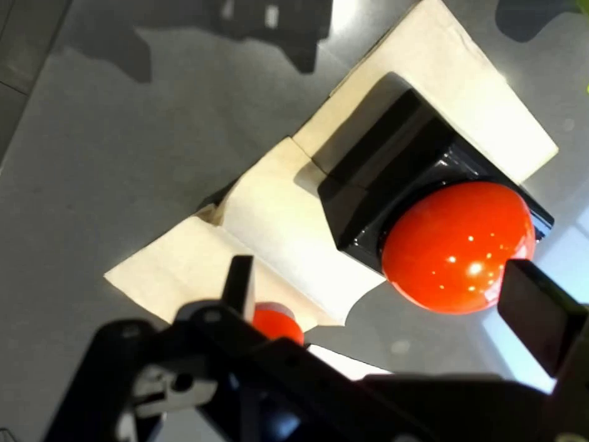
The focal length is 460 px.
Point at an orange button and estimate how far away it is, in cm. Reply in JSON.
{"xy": [465, 229], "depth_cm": 23.9}
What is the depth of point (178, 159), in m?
0.307
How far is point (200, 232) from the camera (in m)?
0.344
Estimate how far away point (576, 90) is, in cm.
32.0
